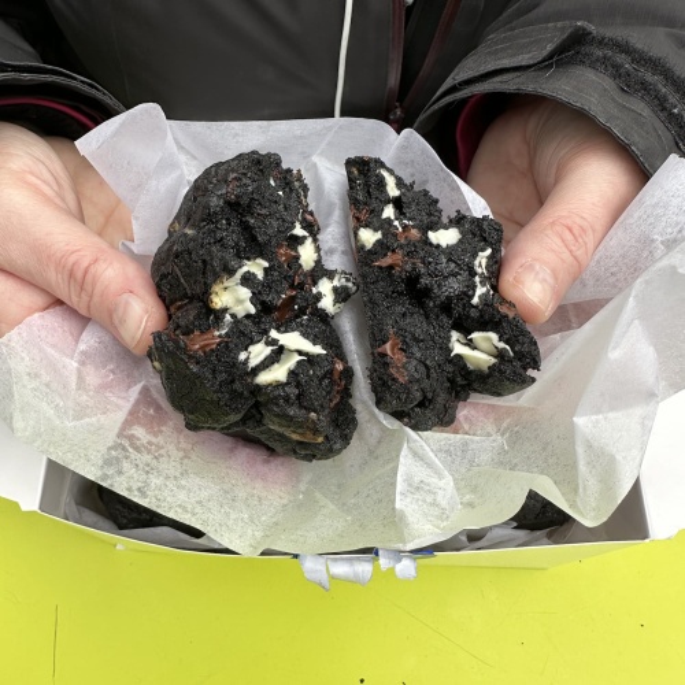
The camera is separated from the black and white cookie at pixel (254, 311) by 0.35 m.
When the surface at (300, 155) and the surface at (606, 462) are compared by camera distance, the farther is the surface at (300, 155).
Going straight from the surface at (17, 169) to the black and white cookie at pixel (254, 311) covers 0.12 m.
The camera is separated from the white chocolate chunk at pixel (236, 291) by 0.35 m.
